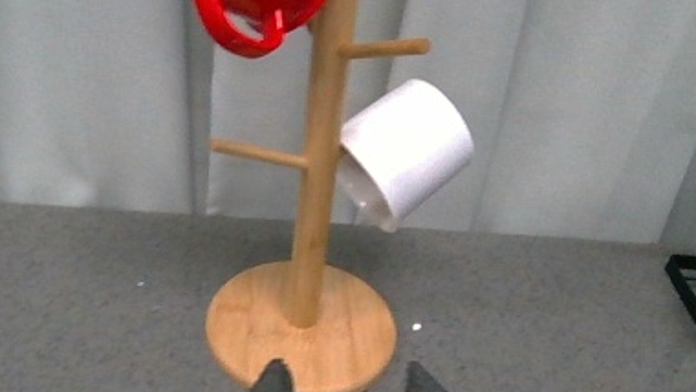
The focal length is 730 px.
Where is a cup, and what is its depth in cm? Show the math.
Location: (407, 141)
Opposite edges: (363, 111), (435, 189)
Span in the image = sqrt((435 - 363)^2 + (189 - 111)^2) = 106 px
Physical span ≈ 6.2 cm
Depth = focal length * physical span / span in the image = 730 * 6.2 / 106 = 42.7 cm
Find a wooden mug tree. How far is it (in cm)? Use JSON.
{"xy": [297, 310], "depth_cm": 48.8}
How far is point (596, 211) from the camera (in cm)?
61.3
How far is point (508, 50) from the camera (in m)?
0.521
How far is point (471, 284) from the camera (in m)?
0.568
